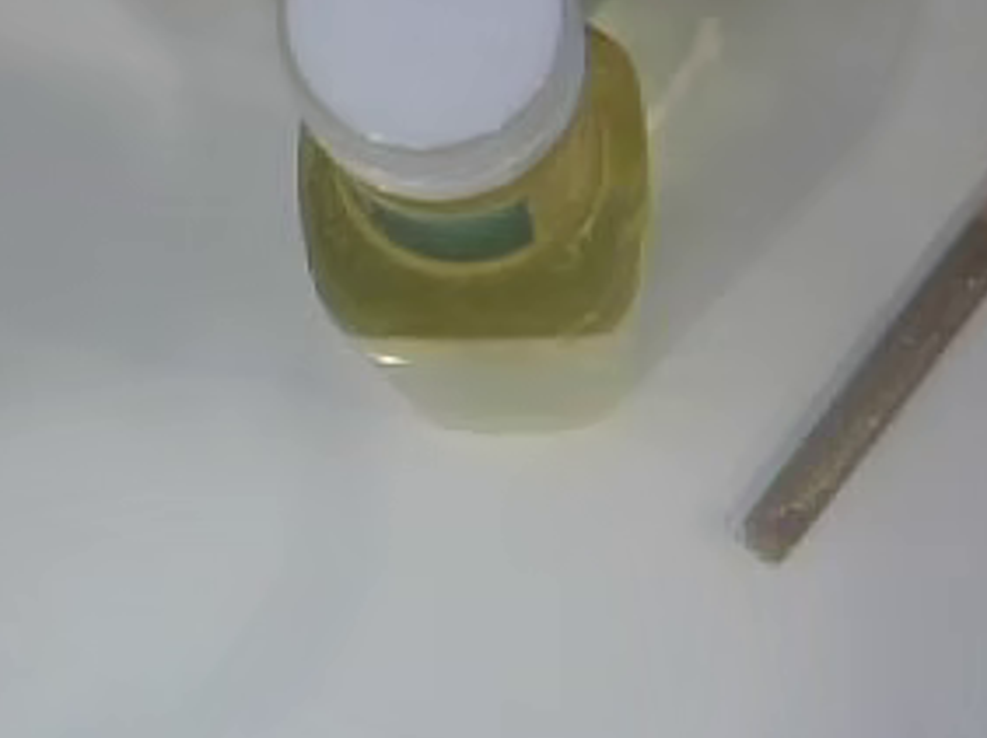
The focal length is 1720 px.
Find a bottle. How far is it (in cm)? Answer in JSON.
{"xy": [477, 155], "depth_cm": 23.0}
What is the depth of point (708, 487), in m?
0.42
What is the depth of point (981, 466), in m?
0.42
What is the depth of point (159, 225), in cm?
42.8
